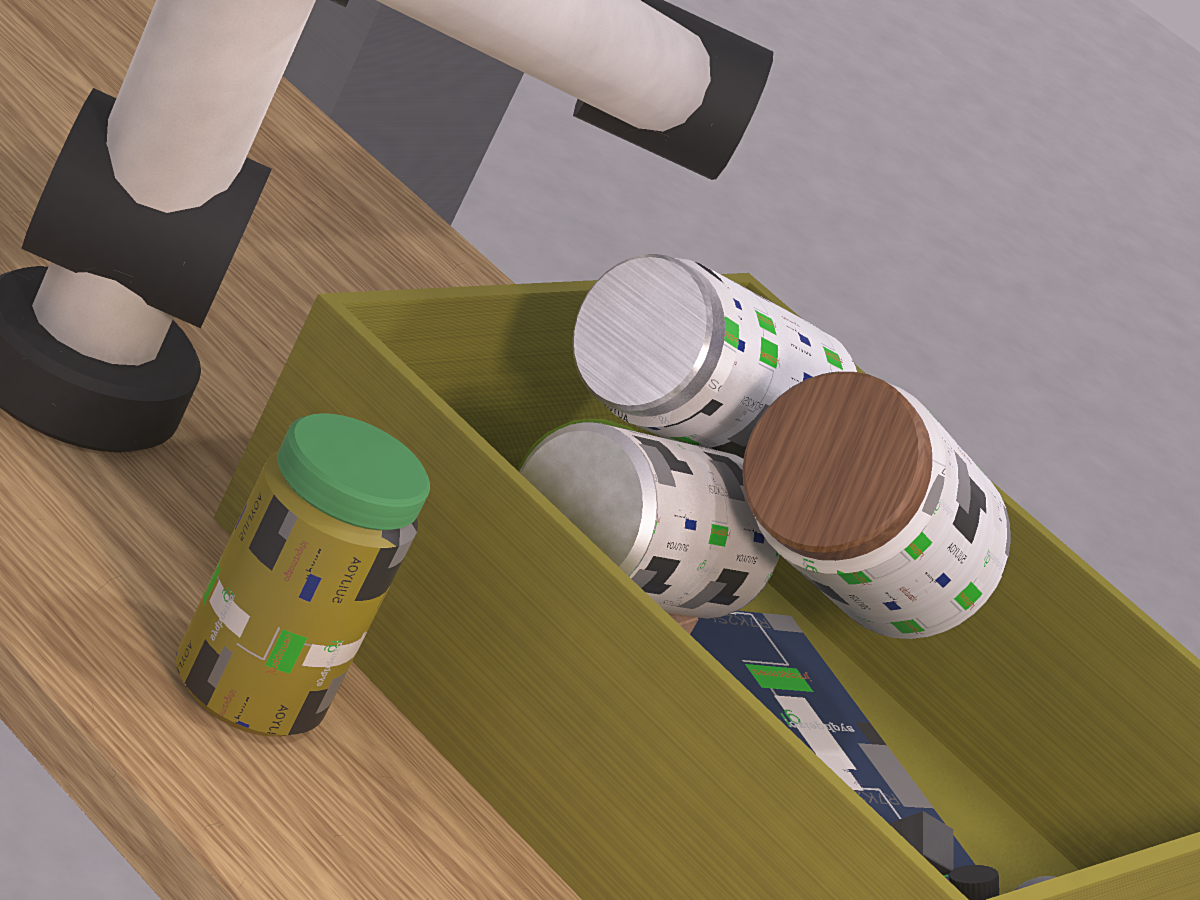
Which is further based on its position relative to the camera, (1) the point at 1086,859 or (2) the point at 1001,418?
(2) the point at 1001,418

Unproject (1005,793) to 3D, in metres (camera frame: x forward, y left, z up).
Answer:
(1.533, -0.190, -0.161)

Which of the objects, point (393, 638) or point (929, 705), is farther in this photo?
point (929, 705)

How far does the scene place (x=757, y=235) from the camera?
4.411m

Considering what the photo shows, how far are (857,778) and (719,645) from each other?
95mm

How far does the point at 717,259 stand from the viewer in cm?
427.8

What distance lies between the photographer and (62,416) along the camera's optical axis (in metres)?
1.427

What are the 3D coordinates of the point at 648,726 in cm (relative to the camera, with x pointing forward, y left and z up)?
(128.8, -1.9, -10.9)

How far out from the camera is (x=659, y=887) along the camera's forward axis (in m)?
1.290

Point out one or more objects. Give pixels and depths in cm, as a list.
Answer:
- cap [976, 881]: 138.6 cm

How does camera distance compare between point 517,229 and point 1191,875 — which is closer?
point 1191,875

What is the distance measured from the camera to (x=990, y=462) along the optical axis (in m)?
4.114

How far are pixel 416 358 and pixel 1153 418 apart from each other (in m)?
3.145

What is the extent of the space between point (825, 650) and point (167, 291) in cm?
37.7

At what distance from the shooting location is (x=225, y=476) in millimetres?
1475

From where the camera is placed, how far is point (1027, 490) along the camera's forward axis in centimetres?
409.1

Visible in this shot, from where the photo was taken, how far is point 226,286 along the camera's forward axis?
5.355 feet

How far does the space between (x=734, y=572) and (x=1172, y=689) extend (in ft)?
0.713
